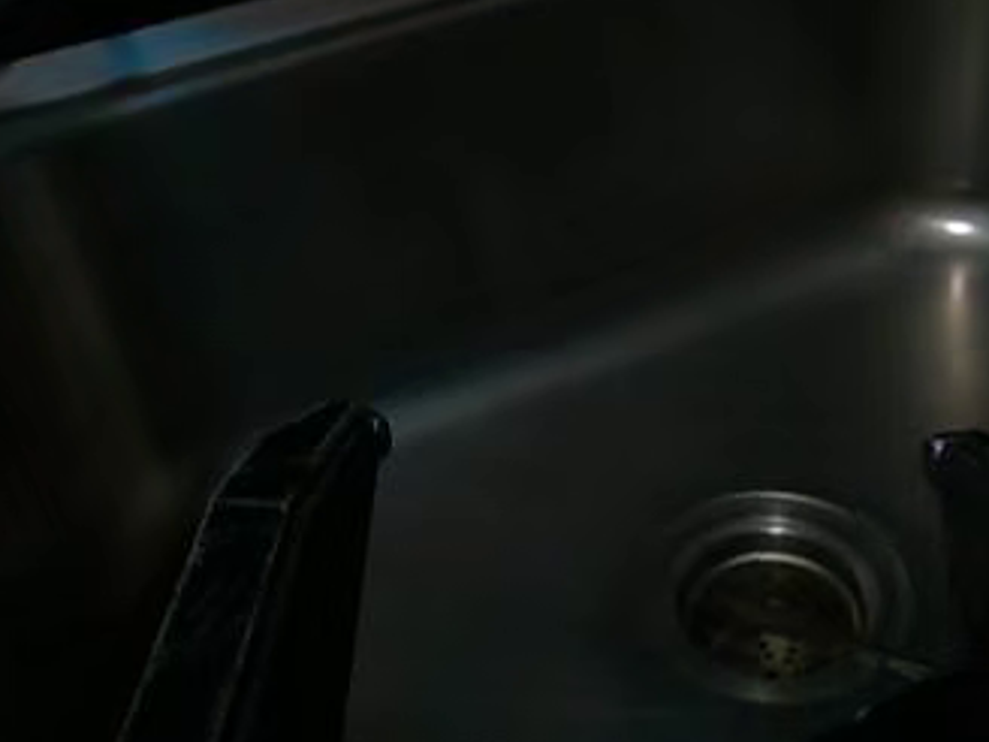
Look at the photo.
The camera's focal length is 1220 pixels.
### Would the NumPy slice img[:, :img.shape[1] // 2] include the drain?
No.

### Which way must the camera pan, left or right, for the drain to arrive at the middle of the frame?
Right.

